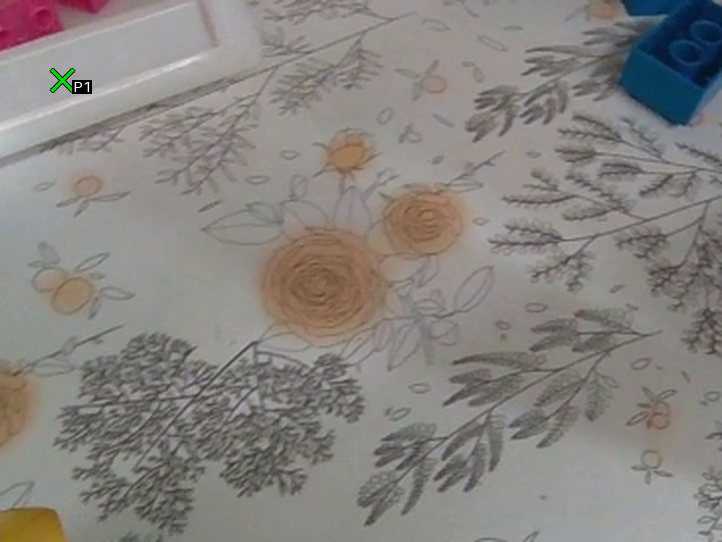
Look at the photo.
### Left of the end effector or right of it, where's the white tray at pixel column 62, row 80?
Left.

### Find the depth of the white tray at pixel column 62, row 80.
Approximately 23.7 cm.

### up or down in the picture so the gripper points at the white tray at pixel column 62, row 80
Up.

